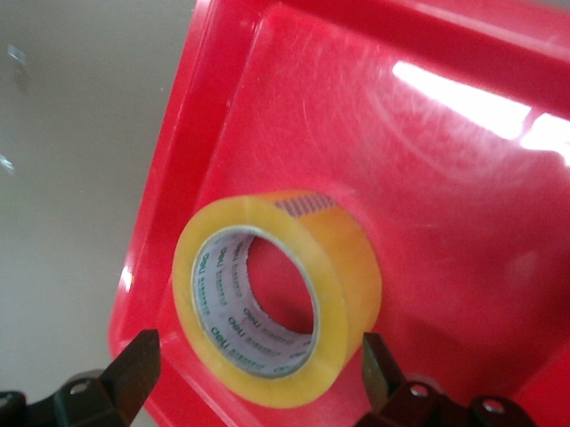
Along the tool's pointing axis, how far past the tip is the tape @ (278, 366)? 20 mm in the pointing direction.
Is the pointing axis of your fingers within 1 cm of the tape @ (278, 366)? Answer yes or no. No
